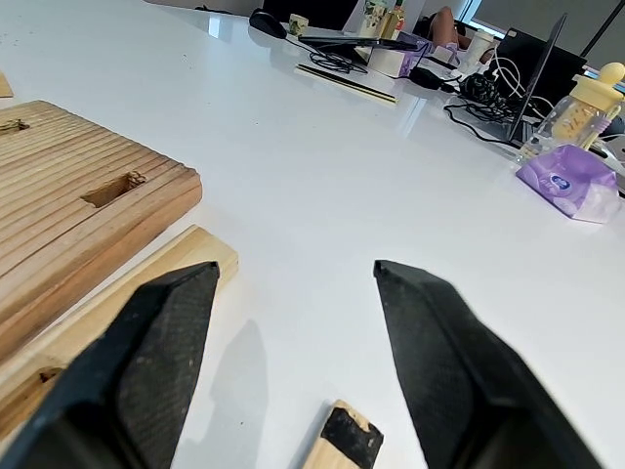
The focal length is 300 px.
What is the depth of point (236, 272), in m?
0.17
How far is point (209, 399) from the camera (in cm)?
12.9
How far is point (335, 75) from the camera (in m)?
0.60
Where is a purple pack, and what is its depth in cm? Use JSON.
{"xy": [569, 176], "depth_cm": 43.9}
